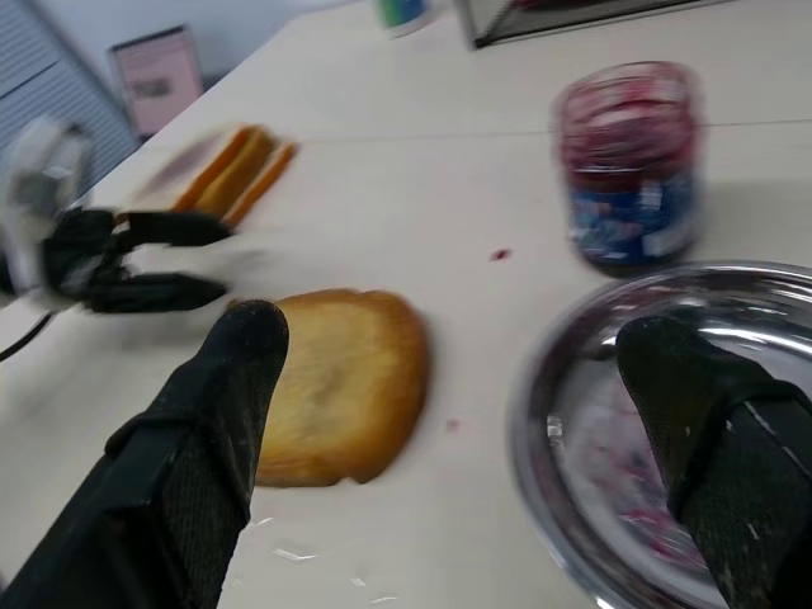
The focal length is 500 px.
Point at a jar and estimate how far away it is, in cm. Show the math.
Location: (627, 119)
Edge pixels: (563, 168), (694, 168)
Apparent size = 694 - 563 = 131 px
Physical size ≈ 5.3 cm
Depth = focal length · physical size / apparent size = 500 · 5.3 / 131 = 20.2 cm
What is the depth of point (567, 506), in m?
0.168
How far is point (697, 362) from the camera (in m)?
0.078
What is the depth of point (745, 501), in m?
0.065
